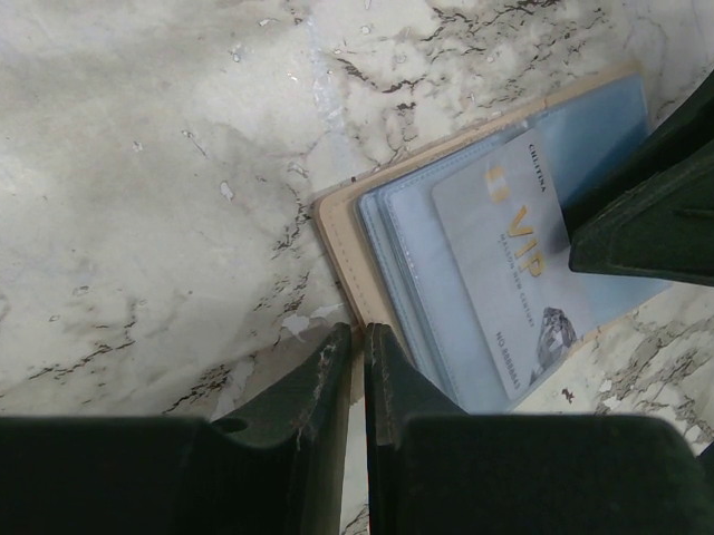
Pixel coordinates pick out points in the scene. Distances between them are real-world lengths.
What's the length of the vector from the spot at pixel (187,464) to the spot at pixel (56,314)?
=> 10.4 centimeters
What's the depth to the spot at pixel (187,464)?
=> 3.4 centimeters
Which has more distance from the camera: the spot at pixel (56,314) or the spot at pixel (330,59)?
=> the spot at pixel (330,59)
